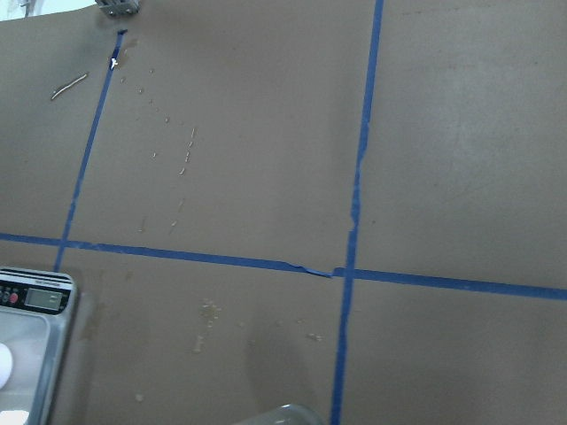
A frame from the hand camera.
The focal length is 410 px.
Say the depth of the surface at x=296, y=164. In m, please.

0.488 m

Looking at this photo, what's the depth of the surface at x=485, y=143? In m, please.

0.428 m

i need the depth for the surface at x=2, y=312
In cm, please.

51.3 cm

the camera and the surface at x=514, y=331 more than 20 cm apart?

yes

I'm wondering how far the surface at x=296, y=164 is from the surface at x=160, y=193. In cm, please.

18.5 cm

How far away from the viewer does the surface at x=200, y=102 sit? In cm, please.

56.0 cm

